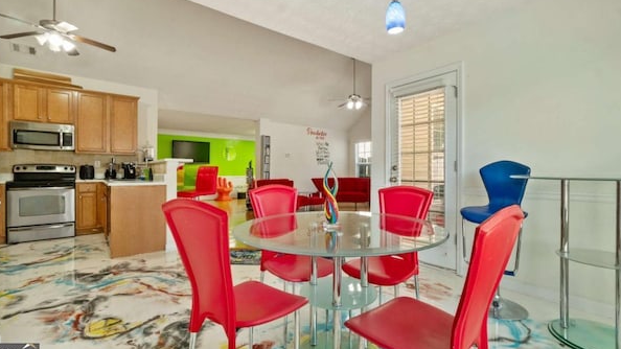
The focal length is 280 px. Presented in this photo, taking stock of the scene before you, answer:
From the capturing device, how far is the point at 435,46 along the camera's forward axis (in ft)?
10.3

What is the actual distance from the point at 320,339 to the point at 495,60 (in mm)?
2933

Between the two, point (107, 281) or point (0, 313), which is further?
point (107, 281)

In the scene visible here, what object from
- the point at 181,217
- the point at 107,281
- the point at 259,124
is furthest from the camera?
the point at 259,124

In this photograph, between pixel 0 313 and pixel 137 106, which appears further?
pixel 137 106

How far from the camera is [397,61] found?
354 centimetres

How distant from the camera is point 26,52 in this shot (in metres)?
4.49

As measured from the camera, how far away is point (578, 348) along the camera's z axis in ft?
5.59

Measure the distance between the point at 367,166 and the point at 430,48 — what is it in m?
6.89

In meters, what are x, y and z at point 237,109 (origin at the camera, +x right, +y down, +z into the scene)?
(-1.89, -1.71, 7.38)

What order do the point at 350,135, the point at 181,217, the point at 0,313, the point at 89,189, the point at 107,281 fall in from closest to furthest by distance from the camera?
the point at 181,217 < the point at 0,313 < the point at 107,281 < the point at 89,189 < the point at 350,135

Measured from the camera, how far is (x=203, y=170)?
710 centimetres

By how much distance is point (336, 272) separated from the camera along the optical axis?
1441mm

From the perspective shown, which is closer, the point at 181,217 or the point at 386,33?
the point at 181,217

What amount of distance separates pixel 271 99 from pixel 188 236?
6684 mm

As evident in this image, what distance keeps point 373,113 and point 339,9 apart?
5.05ft

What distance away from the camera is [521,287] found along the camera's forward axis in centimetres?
254

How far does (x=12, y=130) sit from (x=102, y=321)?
4.07 m

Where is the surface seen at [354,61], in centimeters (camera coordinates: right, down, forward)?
(112, -284, 696)

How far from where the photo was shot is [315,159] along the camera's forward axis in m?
9.36

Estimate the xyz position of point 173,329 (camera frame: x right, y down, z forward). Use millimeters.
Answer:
(-947, 1073, 1975)

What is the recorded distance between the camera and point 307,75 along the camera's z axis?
699 cm

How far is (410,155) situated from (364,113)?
6431 millimetres
